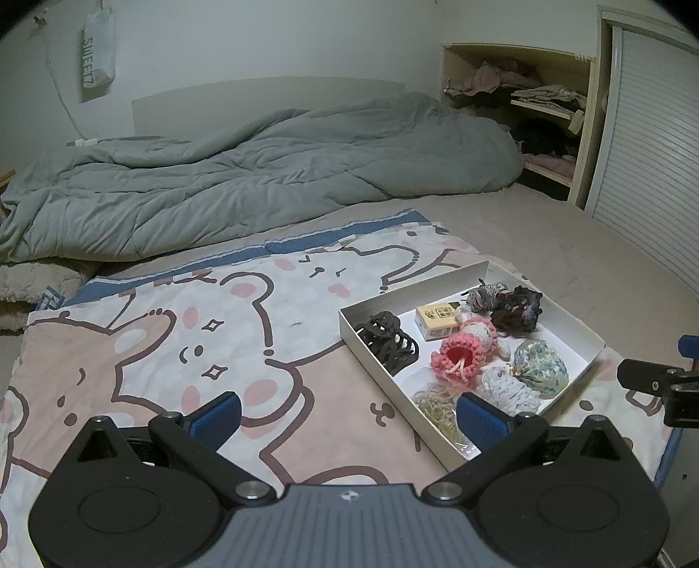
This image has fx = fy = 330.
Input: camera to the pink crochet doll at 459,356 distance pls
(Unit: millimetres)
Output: Around 387 mm.
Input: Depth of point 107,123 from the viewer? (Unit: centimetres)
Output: Around 79.7 cm.
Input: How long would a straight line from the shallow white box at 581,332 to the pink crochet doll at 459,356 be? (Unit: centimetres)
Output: Around 23.7 cm.
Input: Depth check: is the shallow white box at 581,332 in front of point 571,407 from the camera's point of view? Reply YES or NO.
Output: NO.
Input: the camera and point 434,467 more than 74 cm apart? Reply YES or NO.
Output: NO.
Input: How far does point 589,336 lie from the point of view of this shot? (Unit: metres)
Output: Around 0.407 m.
